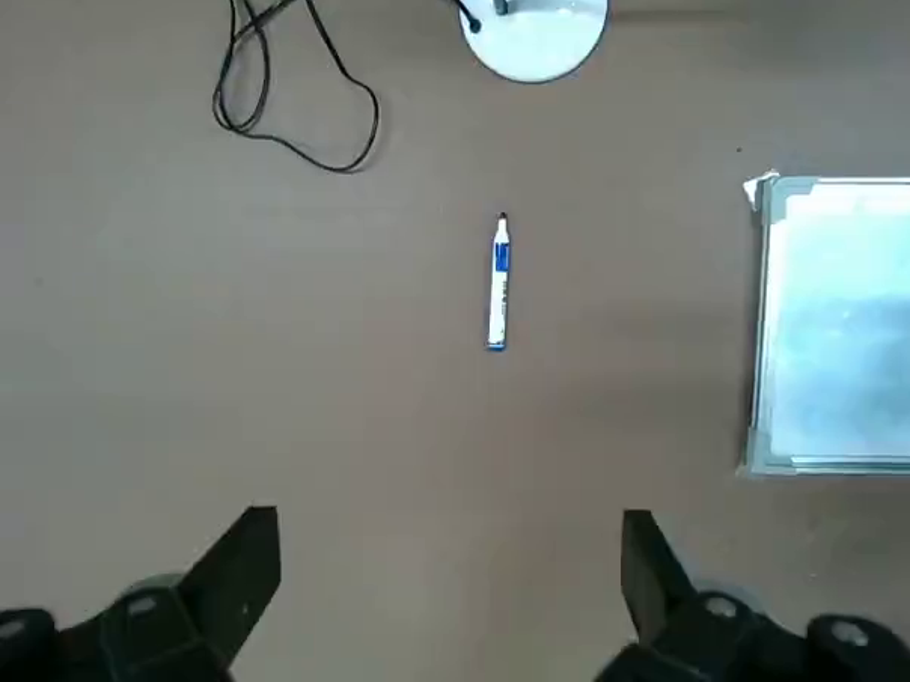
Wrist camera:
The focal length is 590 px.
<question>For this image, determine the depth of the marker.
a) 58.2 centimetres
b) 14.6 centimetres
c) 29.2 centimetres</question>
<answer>a)</answer>
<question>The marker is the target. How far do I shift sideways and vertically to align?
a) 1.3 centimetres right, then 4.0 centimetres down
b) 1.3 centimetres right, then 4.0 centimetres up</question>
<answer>b)</answer>
